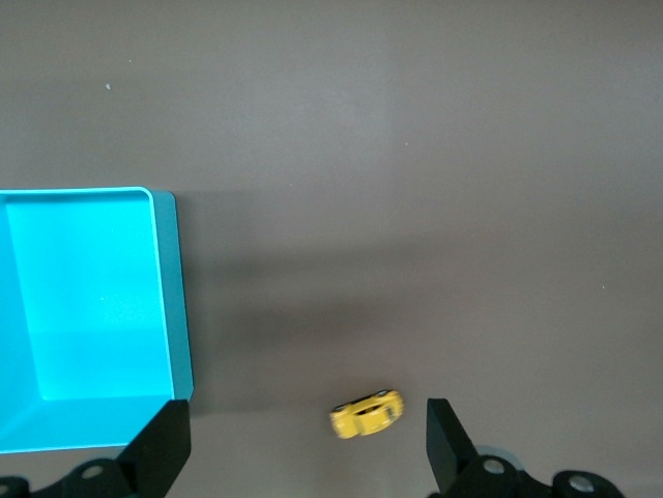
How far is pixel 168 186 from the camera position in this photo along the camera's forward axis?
533mm

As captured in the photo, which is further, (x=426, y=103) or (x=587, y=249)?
(x=587, y=249)

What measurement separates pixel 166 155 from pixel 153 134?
3.0 cm

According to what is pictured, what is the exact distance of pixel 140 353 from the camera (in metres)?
0.578

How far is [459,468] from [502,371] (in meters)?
0.575

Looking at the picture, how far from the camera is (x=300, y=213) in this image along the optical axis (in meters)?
0.552

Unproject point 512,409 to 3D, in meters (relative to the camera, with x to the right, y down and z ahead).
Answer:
(0.285, 0.250, 0.641)

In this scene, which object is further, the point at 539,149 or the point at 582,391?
the point at 582,391

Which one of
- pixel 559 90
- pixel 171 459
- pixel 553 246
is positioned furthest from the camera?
pixel 553 246

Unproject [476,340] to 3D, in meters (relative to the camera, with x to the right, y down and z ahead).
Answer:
(0.215, 0.133, 0.610)

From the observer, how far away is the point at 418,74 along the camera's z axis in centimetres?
52.2

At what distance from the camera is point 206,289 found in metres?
0.567

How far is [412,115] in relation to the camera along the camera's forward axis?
53.2 cm

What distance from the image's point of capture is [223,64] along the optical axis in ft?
1.657

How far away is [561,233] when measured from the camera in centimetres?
58.1

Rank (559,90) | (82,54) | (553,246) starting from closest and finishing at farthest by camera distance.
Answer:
(82,54) < (559,90) < (553,246)

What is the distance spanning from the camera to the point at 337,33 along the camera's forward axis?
0.505 metres

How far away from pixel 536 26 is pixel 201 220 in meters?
0.509

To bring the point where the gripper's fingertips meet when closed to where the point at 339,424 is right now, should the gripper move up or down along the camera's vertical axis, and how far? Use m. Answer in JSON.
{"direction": "down", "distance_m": 0.193}

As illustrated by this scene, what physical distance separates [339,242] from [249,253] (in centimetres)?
12.7

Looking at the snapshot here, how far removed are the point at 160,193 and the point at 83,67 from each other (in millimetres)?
195

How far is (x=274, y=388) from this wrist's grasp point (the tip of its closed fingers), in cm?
47.2

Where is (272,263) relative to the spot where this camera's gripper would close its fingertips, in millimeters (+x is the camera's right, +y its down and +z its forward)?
(-76, -49, 400)

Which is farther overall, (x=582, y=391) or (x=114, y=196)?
(x=582, y=391)

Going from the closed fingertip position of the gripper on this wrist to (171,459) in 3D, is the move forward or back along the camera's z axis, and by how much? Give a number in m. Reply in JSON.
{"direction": "back", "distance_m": 0.030}

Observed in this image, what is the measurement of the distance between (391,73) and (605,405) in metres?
0.620

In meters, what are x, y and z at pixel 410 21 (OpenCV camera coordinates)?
(0.097, -0.295, 0.507)
